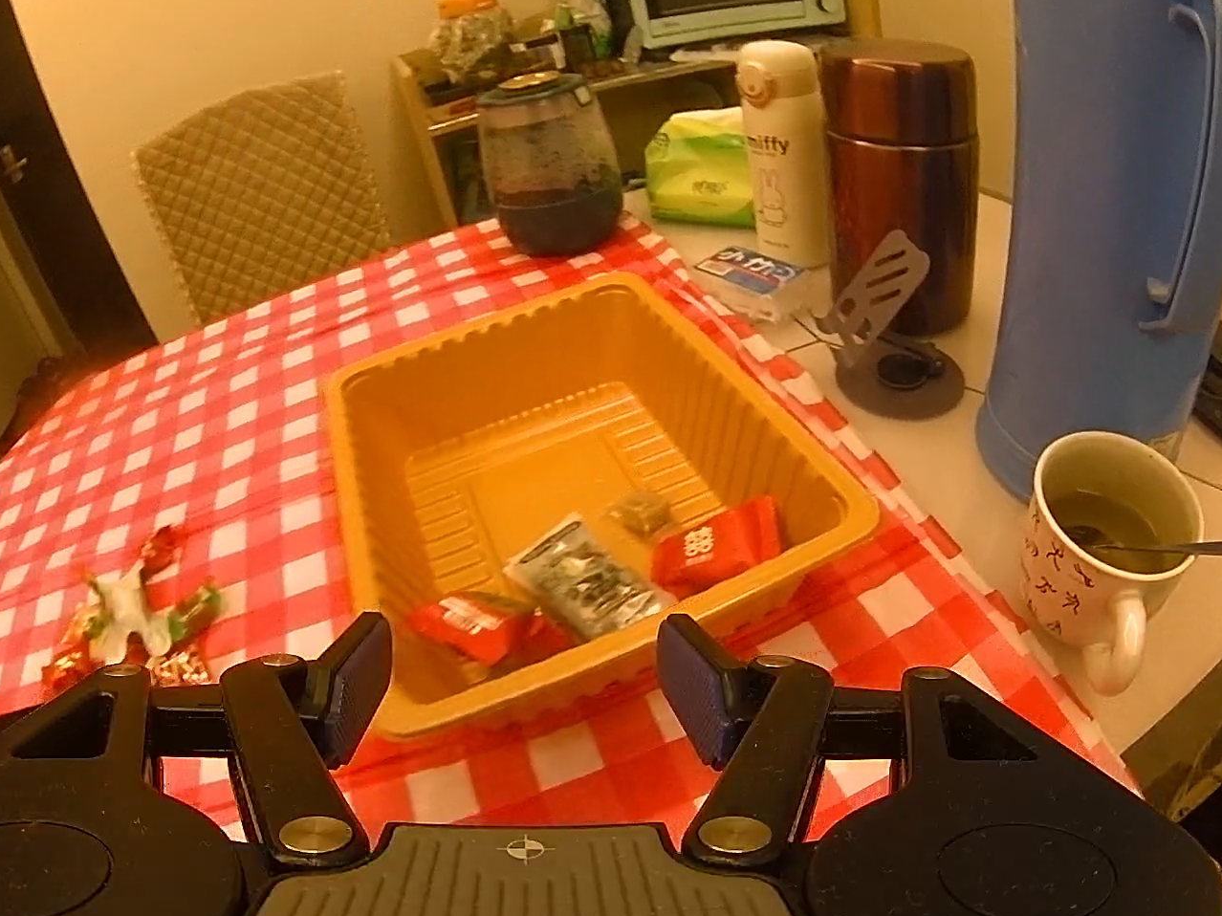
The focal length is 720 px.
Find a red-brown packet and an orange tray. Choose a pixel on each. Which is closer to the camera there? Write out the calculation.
Red-brown packet: at (735, 539), depth: about 31.3 cm
Orange tray: at (517, 419), depth: about 47.2 cm
Comparison: 31.3 < 47.2
Answer: red-brown packet
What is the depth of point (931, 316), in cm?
43.2
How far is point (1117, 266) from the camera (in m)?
0.218
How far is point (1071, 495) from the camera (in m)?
0.265
